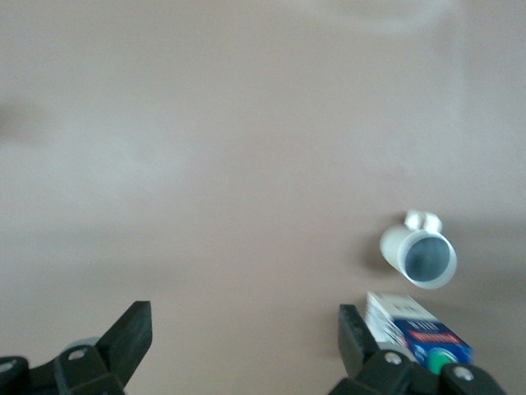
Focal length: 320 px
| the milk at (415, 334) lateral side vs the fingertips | right |
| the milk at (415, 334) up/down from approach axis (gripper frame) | 0.138 m down |
